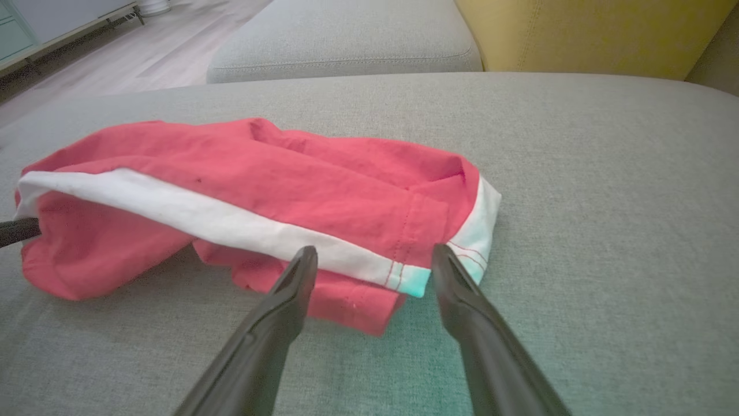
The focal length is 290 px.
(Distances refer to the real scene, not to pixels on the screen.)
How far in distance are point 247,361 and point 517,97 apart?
1.085 feet

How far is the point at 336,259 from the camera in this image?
0.124 meters

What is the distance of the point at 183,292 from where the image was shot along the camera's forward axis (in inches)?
6.65

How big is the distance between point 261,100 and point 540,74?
1.102ft

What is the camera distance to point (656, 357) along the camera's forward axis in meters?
0.131

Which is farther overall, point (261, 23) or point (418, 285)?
point (261, 23)

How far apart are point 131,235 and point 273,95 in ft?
0.799

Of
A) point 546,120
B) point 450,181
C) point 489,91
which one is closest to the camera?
point 450,181

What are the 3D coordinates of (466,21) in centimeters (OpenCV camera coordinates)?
(22.8, -49.6, 66.0)

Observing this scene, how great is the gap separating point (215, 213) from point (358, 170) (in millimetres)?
93

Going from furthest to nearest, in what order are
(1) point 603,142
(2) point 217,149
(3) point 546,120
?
(3) point 546,120
(1) point 603,142
(2) point 217,149

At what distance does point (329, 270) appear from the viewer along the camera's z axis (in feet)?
0.415

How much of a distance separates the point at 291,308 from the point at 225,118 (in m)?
0.285

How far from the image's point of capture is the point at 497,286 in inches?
6.19

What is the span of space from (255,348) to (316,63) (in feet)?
1.857

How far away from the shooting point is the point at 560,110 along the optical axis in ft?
0.878

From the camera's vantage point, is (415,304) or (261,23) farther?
(261,23)

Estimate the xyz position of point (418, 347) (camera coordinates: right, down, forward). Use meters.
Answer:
(0.025, 0.058, 0.142)

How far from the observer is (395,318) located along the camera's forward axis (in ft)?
0.493

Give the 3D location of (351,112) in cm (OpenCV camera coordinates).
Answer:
(-1.8, -11.7, 28.0)

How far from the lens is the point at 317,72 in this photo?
0.518 meters

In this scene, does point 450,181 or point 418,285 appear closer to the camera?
point 418,285

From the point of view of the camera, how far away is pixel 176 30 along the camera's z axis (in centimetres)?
205.3
